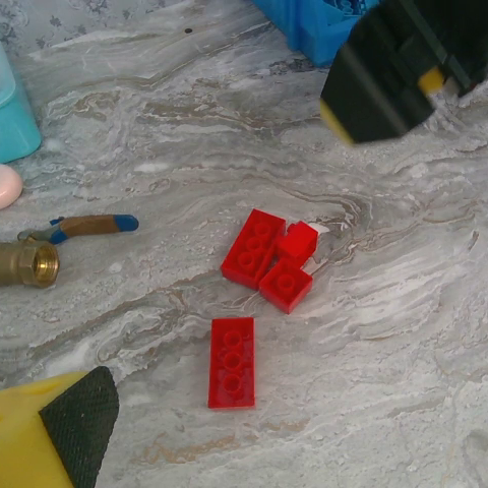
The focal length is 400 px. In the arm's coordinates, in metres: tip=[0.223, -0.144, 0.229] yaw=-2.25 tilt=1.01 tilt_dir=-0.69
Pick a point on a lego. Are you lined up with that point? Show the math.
Lego: pixel (231, 341)
Going straight down, the gripper lands at: (298, 460)
Error right in the image ≈ -0.052 m
Error up in the image ≈ 0.077 m
Image right, in the arm's axes = (cos(yaw), sin(yaw)) = (cos(-2.25), sin(-2.25)) = (-0.628, -0.778)
Image up, in the arm's axes = (-sin(yaw), cos(yaw)) = (0.778, -0.628)
Move = error right · image right + error up · image up = -0.052 · (-0.628, -0.778) + 0.077 · (0.778, -0.628) = (0.093, -0.008) m
Goal = tip + move = (0.223, -0.144) + (0.093, -0.008) = (0.316, -0.152) m
Length of the move = √(0.093² + (-0.008)²) = 0.093 m
Lined up (within 0.02 m)? 0.093 ≥ 0.02, so no
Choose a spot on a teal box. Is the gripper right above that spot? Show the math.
Teal box: pixel (5, 134)
Going straight down, the gripper lands at: (298, 460)
Error right in the image ≈ -0.278 m
Error up in the image ≈ 0.261 m
Image right, in the arm's axes = (cos(yaw), sin(yaw)) = (cos(-2.25), sin(-2.25)) = (-0.628, -0.778)
Image up, in the arm's axes = (-sin(yaw), cos(yaw)) = (0.778, -0.628)
Move = error right · image right + error up · image up = -0.278 · (-0.628, -0.778) + 0.261 · (0.778, -0.628) = (0.378, 0.052) m
Goal = tip + move = (0.223, -0.144) + (0.378, 0.052) = (0.601, -0.092) m
Length of the move = √(0.378² + 0.052²) = 0.382 m
Lined up (within 0.02 m)? 0.382 ≥ 0.02, so no
